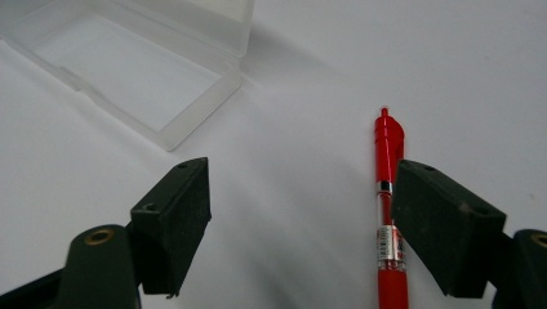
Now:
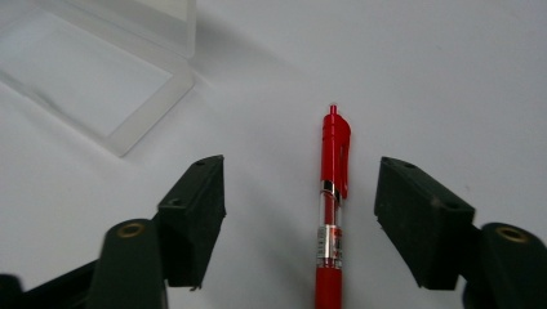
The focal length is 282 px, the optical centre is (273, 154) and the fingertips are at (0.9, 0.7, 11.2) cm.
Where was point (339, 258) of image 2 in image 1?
[403, 260]
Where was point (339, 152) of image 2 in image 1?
[394, 154]
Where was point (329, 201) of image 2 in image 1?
[388, 202]
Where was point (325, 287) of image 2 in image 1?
[389, 290]
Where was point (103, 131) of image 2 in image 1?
[155, 127]
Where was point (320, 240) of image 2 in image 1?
[381, 241]
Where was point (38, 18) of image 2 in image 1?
[89, 21]
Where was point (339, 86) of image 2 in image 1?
[389, 92]
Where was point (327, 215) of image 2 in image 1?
[385, 216]
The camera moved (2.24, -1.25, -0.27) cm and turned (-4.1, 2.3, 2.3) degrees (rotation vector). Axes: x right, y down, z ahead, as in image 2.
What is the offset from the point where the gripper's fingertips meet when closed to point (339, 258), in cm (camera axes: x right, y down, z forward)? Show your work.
Same point in image 1: (403, 260)
Lens distortion: small
Without the rotation = (403, 260) rotated by (4.1, -2.3, -2.3) degrees = (390, 231)
Parallax in x = 390 - 339 = 51 px
Pixels from centre = 390 - 273 = 117 px
Depth = (focal length * move right - pixels from centre * move ahead) / parallax = (282 * 2.24 - 117 * (-0.27)) / 51 = (631.68 - (-31.59)) / 51 = 663.27 / 51 = 13.0 cm
Right of the camera = (x - centre x) * depth / focal length = (339 - 273) * 13.0 / 282 = 3.0 cm
Down from the camera = (y - centre y) * depth / focal length = (258 - 154) * 13.0 / 282 = 4.8 cm
Offset = (right, down, depth) - fingertips = (3.0, 4.8, 13.0) - (0.9, 0.7, 11.2) = (2.1, 4.1, 1.8) cm
Would the fingertips close on that exact spot? no
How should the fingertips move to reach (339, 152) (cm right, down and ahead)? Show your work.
Same point in image 1: (394, 154)
Lens distortion: small
Without the rotation = (394, 154) rotated by (4.1, -2.3, -2.3) degrees = (381, 129)
Parallax in x = 381 - 339 = 42 px
Pixels from centre = 381 - 273 = 108 px
Depth = (focal length * move right - pixels from centre * move ahead) / parallax = (282 * 2.24 - 108 * (-0.27)) / 42 = (631.68 - (-29.16)) / 42 = 660.84 / 42 = 15.7 cm
Right of the camera = (x - centre x) * depth / focal length = (339 - 273) * 15.7 / 282 = 3.7 cm
Down from the camera = (y - centre y) * depth / focal length = (152 - 154) * 15.7 / 282 = -0.1 cm
Offset = (right, down, depth) - fingertips = (3.7, -0.1, 15.7) - (0.9, 0.7, 11.2) = (2.8, -0.8, 4.5) cm
Would the fingertips close on that exact spot? no
